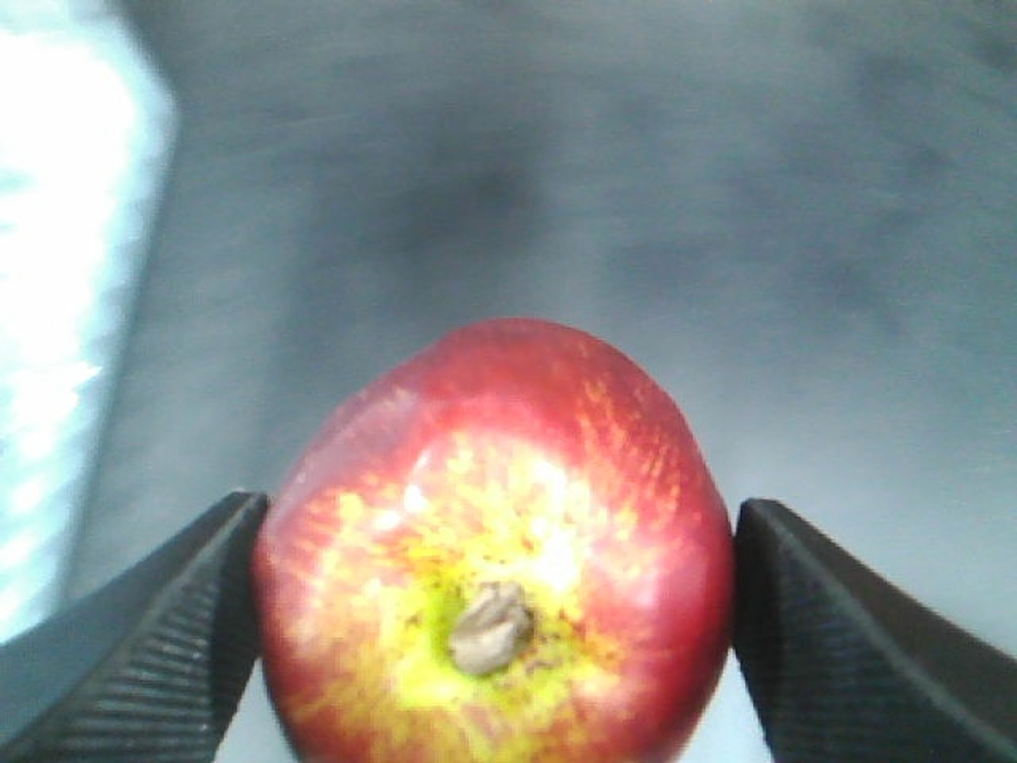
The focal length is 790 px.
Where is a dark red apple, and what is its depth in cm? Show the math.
Pixel: (493, 555)
Edges: (258, 541), (730, 541)
Apparent size = 730 − 258 = 472 px
Physical size ≈ 6.4 cm
Depth = focal length × physical size / apparent size = 790 × 6.4 / 472 = 10.7 cm
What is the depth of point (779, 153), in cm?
30.9
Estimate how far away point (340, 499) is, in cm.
10.3
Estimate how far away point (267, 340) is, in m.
0.29
